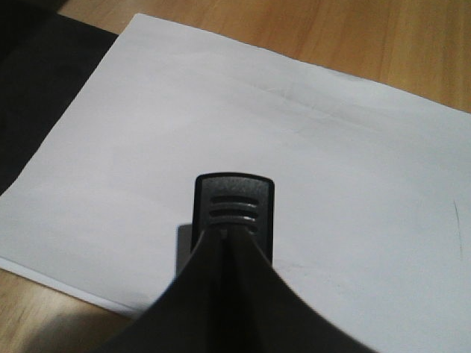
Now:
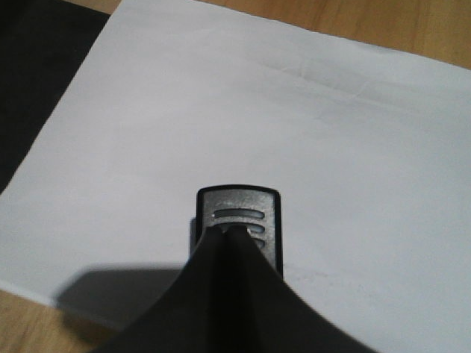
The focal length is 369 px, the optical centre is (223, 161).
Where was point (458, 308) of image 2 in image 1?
[414, 296]
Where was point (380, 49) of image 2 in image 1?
[351, 78]
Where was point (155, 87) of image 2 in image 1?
[155, 99]
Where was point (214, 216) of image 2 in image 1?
[212, 202]
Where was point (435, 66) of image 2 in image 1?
[397, 95]
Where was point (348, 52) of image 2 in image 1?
[325, 79]
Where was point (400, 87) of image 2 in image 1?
[368, 110]
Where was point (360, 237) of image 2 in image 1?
[332, 234]
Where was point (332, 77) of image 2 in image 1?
[310, 99]
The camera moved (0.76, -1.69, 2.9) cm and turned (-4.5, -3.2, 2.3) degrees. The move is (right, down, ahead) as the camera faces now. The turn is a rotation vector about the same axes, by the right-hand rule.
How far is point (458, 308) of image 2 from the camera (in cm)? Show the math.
Match in image 1: (414, 296)
Lens distortion: small
Without the rotation = (414, 296) rotated by (4.5, 3.2, -2.3) degrees = (441, 259)
Parallax in y = 259 − 308 = -49 px
Pixels from centre = 259 − 161 = 98 px
Depth = (focal length × move down − pixels from centre × move ahead) ÷ parallax = (369 × (-1.69) − 98 × 2.9) ÷ (-49) = (-623.61 − 284.2) ÷ (-49) = -907.81 ÷ (-49) = 18.5 cm
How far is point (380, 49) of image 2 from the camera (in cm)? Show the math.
Match in image 1: (351, 78)
Lens distortion: small
Without the rotation = (351, 78) rotated by (4.5, 3.2, -2.3) degrees = (373, 39)
Parallax in y = 39 − 49 = -10 px
Pixels from centre = 39 − 161 = -122 px
Depth = (focal length × move down − pixels from centre × move ahead) ÷ parallax = (369 × (-1.69) − (-122) × 2.9) ÷ (-10) = (-623.61 − (-353.8)) ÷ (-10) = -269.81 ÷ (-10) = 27.0 cm
